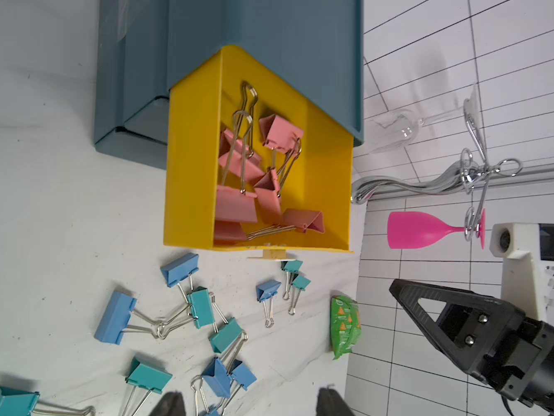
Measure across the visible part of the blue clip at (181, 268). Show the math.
Physical size: about 5.2 cm
Edge pixels: (164, 278), (197, 260)
Apparent size = sqrt((197 - 164)^2 + (278 - 260)^2) = 38 px
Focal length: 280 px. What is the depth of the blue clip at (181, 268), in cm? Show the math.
Distance from the camera = focal length * physical size / apparent size = 280 * 5.2 / 38 = 38.3 cm
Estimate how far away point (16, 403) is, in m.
0.244
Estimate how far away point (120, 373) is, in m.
0.326
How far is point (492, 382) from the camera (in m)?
0.218
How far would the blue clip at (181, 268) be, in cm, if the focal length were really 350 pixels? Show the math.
Distance from the camera = focal length * physical size / apparent size = 350 * 5.2 / 38 = 47.9 cm
